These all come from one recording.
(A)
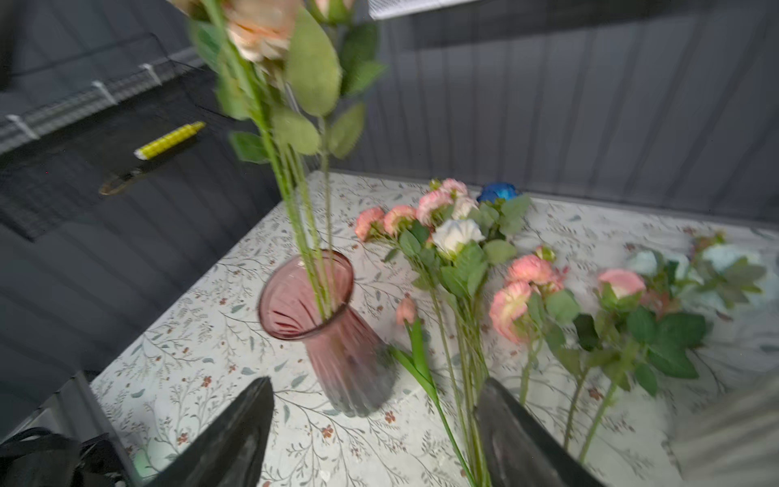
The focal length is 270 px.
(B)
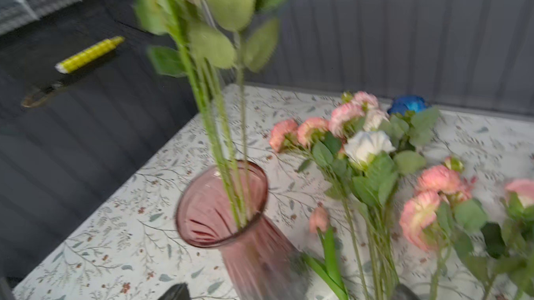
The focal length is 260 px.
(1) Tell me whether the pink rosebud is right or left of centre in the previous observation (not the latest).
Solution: right
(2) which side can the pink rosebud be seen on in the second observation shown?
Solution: right
